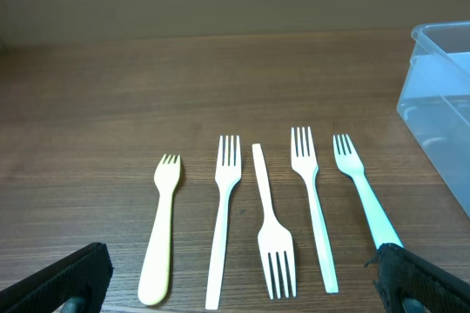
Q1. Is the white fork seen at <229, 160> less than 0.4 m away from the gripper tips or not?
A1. Yes

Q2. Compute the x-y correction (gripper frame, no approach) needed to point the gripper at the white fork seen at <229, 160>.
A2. 18 mm left / 68 mm down

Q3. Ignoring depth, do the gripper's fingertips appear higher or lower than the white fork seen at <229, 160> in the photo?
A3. Lower

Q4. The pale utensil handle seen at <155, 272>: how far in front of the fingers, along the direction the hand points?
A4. 89 mm

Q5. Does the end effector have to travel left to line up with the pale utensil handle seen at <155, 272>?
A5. Yes

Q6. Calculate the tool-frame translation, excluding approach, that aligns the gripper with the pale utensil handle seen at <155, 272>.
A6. 71 mm left / 108 mm down

